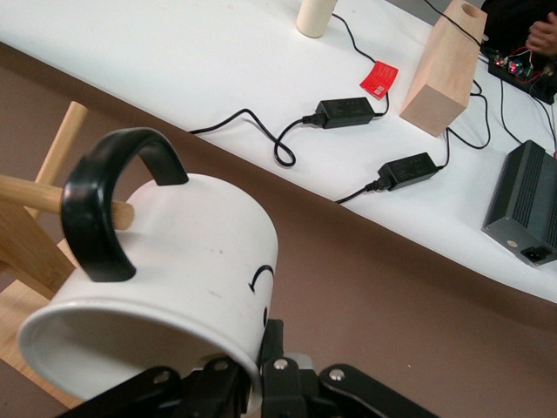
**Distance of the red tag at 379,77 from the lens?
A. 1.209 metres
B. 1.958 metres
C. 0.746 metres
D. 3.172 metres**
C. 0.746 metres

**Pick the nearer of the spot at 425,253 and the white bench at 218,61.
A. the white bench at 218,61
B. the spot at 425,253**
B. the spot at 425,253

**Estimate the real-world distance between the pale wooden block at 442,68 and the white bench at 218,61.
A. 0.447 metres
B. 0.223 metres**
A. 0.447 metres

